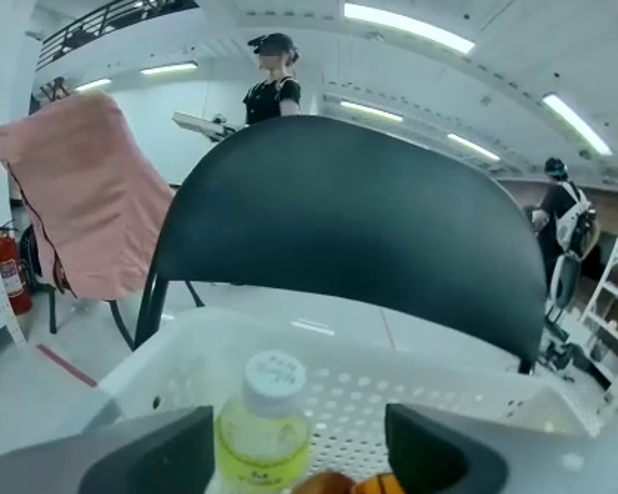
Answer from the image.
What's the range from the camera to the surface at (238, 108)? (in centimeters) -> Approximately 359.9 cm.
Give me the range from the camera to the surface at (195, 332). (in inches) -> Looks like 4.9 in.
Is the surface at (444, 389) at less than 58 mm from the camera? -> nope
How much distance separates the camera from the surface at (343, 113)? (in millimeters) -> Maybe 4970 mm.
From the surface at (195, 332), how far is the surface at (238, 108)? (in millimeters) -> I'd say 4405 mm.
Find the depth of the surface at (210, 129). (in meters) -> About 0.987 m from the camera.
